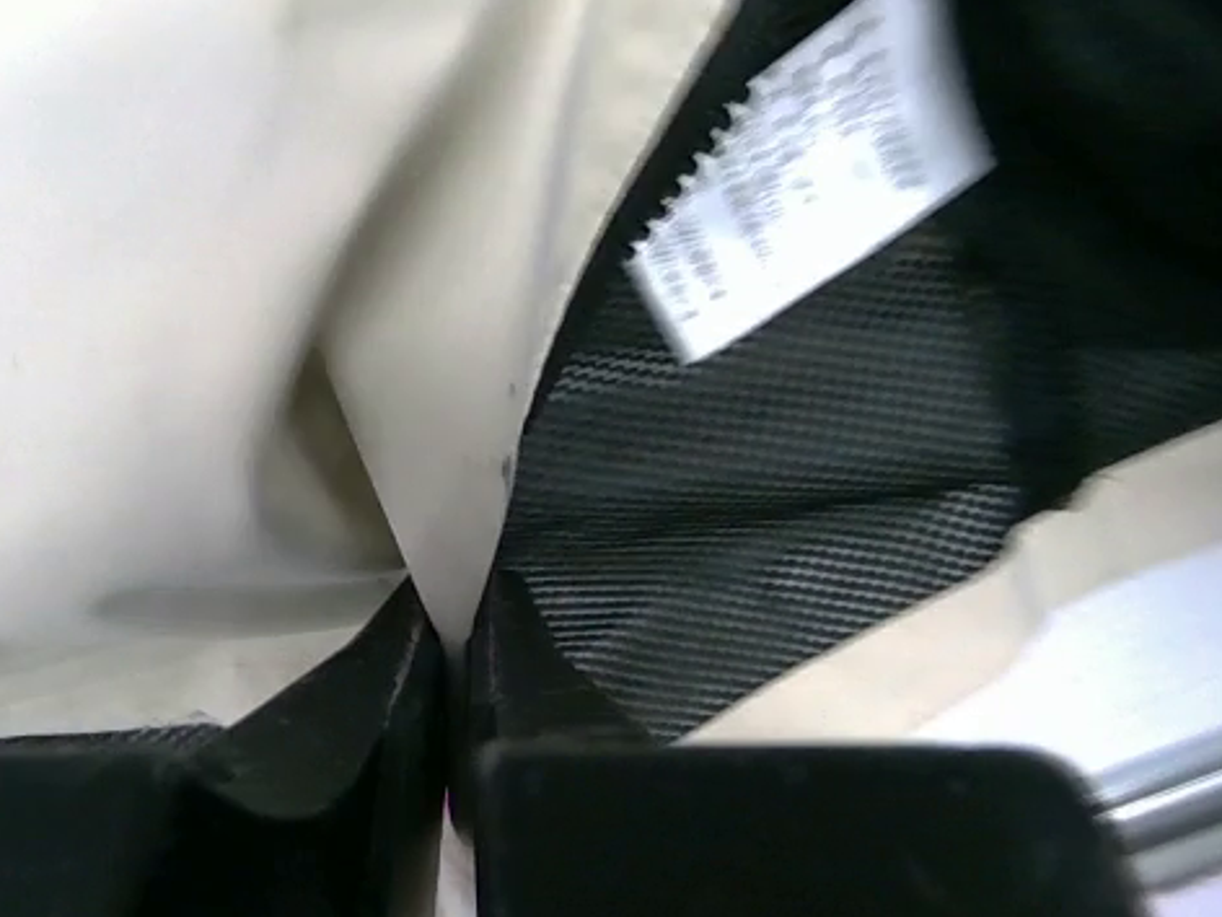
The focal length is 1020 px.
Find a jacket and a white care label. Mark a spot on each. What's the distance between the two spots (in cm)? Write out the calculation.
Jacket: at (32, 314), depth ≈ 15.3 cm
White care label: at (814, 156), depth ≈ 16.1 cm
Gap across the image ≈ 12.4 cm
Depth gap = 16.1 - 15.3 = 0.8 cm
Distance = sqrt(gap across the image^2 + depth gap^2) = sqrt(12.4^2 + 0.8^2) = 12.4 cm
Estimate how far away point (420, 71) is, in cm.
14.0
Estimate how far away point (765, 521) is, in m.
0.191
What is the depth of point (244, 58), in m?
0.139
